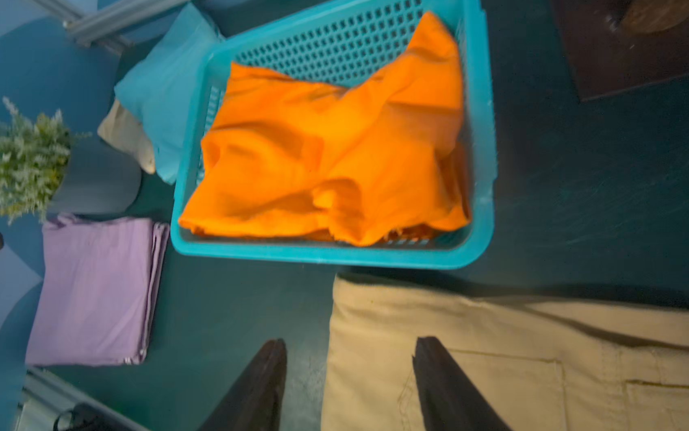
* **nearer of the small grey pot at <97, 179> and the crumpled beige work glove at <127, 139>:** small grey pot
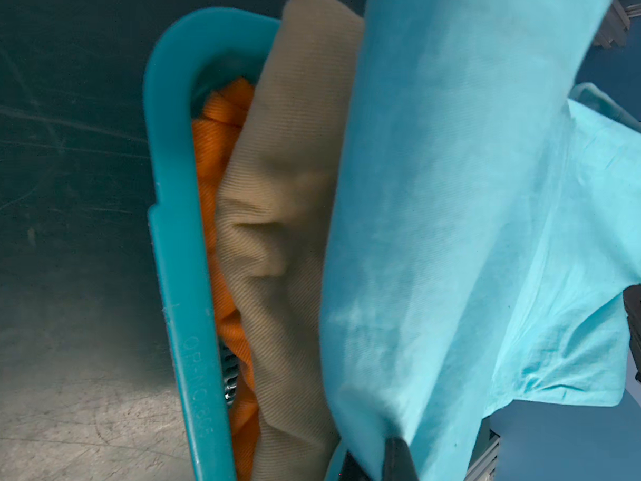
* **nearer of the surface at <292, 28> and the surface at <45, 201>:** surface at <292, 28>
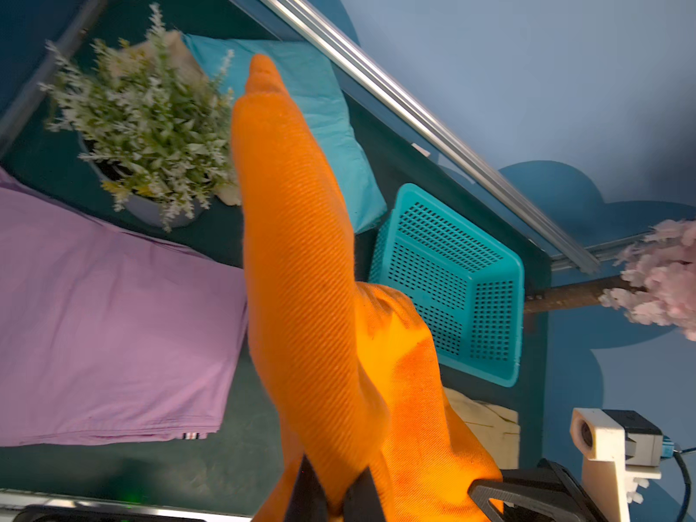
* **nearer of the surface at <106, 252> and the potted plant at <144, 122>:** potted plant at <144, 122>
